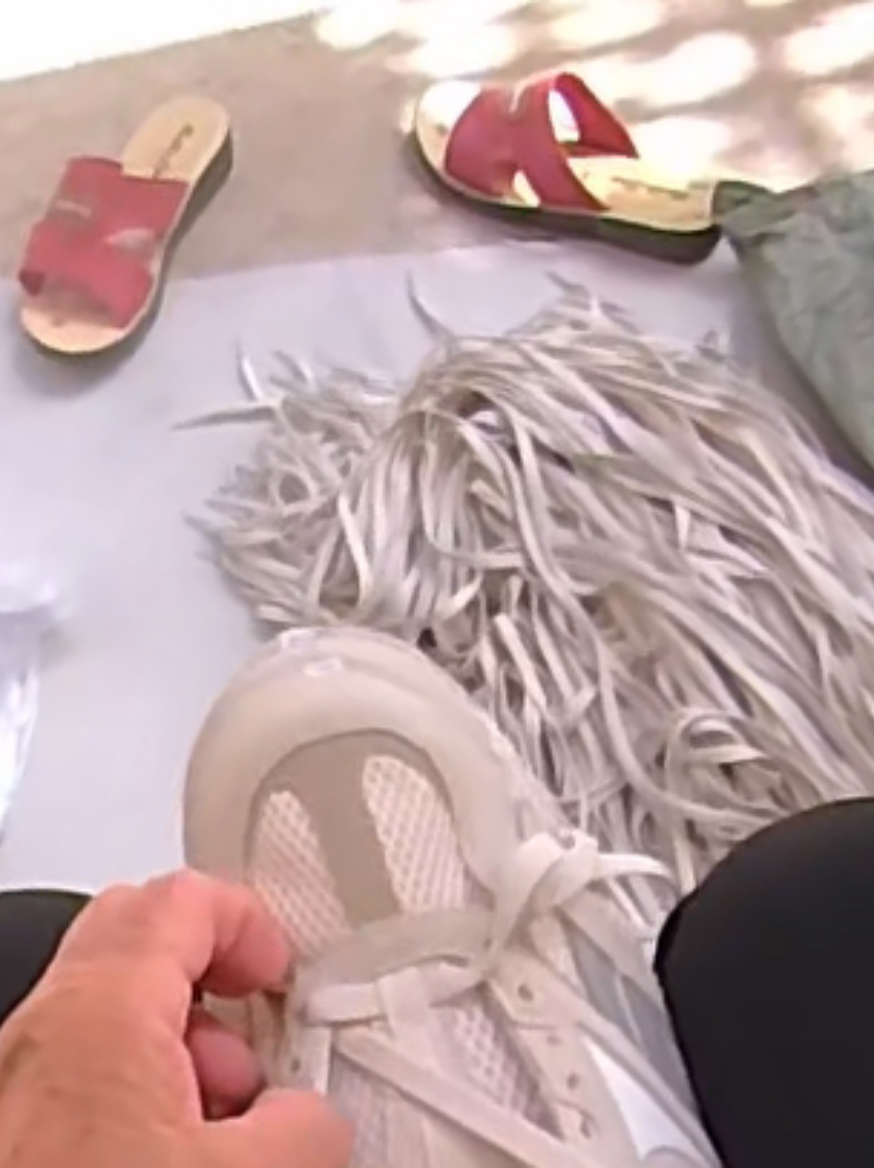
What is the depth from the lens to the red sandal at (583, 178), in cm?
109.3
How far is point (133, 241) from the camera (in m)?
1.053
